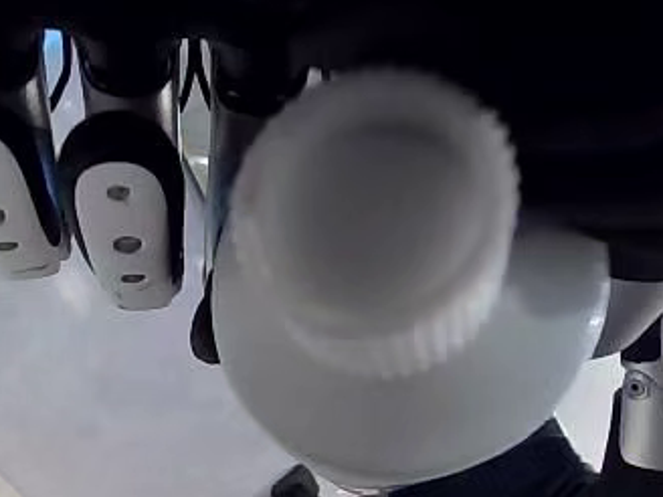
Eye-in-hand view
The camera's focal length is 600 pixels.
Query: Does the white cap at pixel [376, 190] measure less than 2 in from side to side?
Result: Yep
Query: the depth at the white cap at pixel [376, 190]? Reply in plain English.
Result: Measured from the camera, the white cap at pixel [376, 190] is 0.058 m away.
